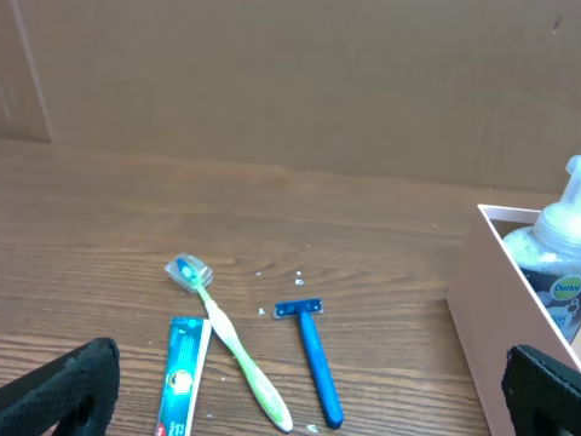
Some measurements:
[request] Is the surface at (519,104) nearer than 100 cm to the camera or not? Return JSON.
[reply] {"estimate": true}
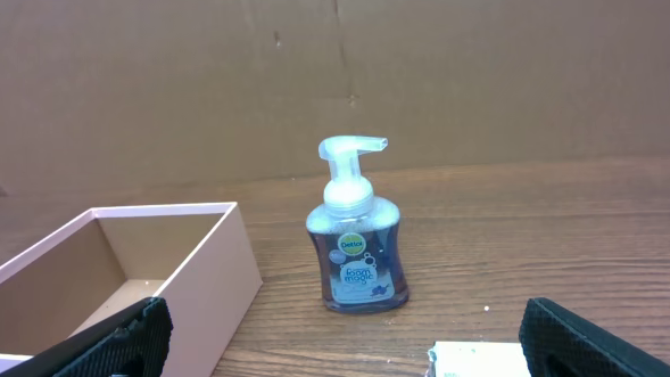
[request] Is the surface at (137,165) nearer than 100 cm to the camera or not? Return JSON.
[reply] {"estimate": true}
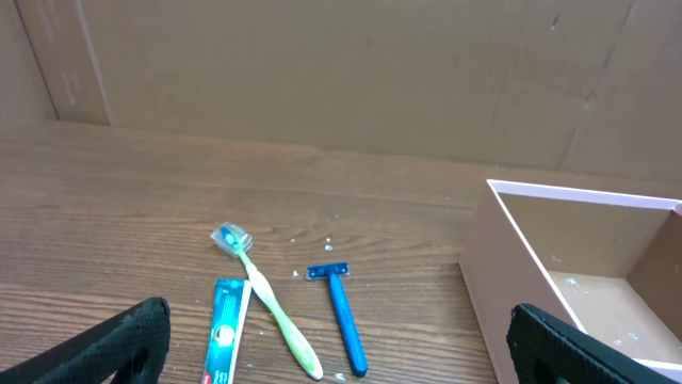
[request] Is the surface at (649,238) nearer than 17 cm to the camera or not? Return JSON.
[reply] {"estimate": false}
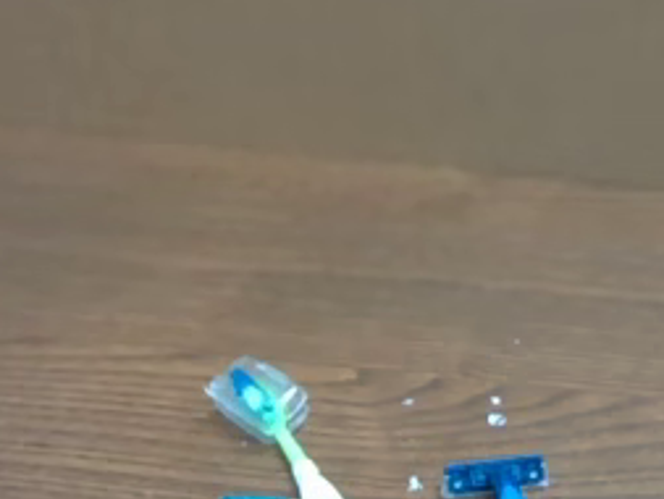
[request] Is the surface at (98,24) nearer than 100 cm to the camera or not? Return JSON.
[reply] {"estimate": true}
